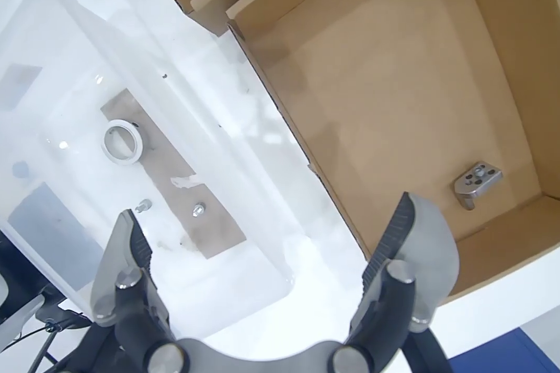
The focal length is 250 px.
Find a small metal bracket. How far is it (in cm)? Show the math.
Pixel: (483, 175)
Opposite edges: (459, 201), (491, 165)
Apparent span = √((491 − 459)² + (201 − 165)²) = 48 px
Real span ≈ 4.6 cm
Distance from the camera = focal length × real span ÷ apparent span = 250 × 4.6 ÷ 48 = 24.0 cm
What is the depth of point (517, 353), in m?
0.723
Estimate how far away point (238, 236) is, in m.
0.308
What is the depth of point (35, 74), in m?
0.210
